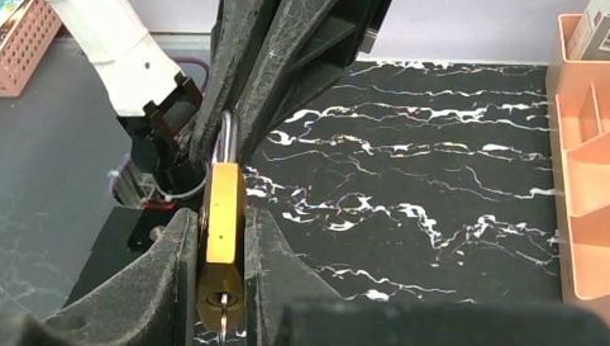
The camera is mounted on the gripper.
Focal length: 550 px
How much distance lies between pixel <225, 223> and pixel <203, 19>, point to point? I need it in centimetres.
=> About 76.7 cm.
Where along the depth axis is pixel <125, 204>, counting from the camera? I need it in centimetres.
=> About 64.0 cm.
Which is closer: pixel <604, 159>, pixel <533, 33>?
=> Pixel <604, 159>.
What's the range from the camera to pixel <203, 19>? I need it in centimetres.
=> About 84.3 cm.
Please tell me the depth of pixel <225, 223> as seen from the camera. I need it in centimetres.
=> About 13.2 cm.
